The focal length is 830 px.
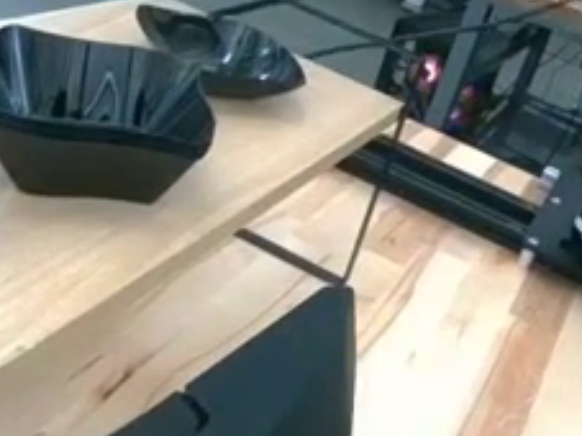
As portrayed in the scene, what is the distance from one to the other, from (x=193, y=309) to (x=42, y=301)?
264 millimetres

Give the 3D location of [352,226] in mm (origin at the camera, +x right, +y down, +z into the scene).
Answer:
(53, 7, 688)

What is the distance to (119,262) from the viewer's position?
0.321 metres

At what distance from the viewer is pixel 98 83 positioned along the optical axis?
387 millimetres

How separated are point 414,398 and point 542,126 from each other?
2.407 m

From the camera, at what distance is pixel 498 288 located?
664mm

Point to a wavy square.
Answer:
(96, 114)

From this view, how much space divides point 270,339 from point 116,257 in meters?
0.241

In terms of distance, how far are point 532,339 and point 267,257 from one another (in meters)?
0.207

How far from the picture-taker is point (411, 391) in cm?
52.9

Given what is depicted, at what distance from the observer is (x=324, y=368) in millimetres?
85

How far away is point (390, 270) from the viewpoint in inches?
25.55

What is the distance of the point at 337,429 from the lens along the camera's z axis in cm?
9.5

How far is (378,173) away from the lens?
0.773 meters

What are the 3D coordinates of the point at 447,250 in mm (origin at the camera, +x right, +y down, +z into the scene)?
(134, 27, 697)
